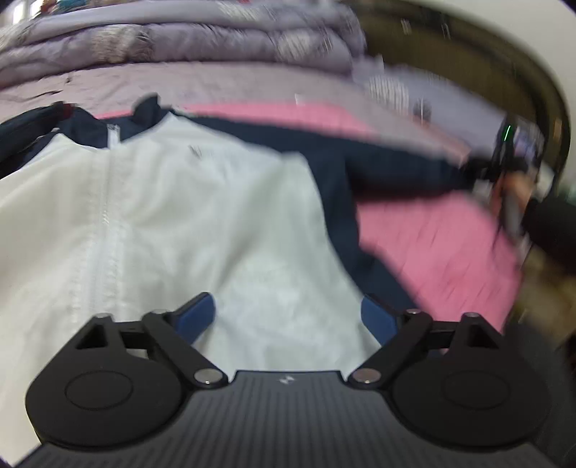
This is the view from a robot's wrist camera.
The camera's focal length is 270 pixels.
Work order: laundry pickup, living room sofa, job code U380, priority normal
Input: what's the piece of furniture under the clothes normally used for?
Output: sitting or lounging on
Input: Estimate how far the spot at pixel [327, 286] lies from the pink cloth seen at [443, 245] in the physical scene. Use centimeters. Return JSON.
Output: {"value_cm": 18.5}
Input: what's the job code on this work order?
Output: U380
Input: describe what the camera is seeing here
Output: A black two-fingered gripper is over a cream garment with navy sleeves, which lies on a grey couch with pink fabric beneath it, and another dark robot arm is at the right.
